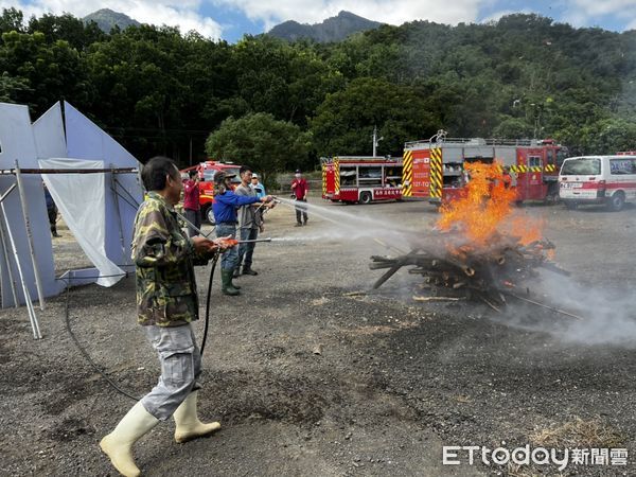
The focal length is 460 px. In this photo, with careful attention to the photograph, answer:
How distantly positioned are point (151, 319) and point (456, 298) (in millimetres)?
4582

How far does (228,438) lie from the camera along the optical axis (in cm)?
341

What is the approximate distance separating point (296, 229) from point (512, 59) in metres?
17.5

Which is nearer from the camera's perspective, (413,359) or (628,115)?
(413,359)

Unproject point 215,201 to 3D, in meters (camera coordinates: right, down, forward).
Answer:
(-1.69, -0.60, 7.57)

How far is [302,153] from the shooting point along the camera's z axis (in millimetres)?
35531

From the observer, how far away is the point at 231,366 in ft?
15.3

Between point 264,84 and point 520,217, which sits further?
point 264,84

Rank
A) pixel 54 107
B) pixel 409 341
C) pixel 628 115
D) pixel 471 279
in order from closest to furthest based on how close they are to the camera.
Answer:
1. pixel 409 341
2. pixel 471 279
3. pixel 54 107
4. pixel 628 115

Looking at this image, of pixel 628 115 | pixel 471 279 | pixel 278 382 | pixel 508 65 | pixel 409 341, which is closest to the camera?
pixel 278 382

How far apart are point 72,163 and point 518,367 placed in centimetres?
723

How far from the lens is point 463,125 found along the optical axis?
4478cm

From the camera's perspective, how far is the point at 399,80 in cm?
4903

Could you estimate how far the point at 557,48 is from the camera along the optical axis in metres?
13.3

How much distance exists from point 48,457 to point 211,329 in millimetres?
2608

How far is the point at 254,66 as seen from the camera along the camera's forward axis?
56281mm

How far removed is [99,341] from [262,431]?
2.94m

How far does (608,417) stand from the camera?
140 inches

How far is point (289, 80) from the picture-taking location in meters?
56.7

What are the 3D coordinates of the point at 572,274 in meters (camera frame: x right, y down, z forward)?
(4.48, 0.62, 8.04)

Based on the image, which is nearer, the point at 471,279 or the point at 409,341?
the point at 409,341

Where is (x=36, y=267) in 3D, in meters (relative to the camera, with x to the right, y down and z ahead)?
(-3.95, 0.41, 6.42)

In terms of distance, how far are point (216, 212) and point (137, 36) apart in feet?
184
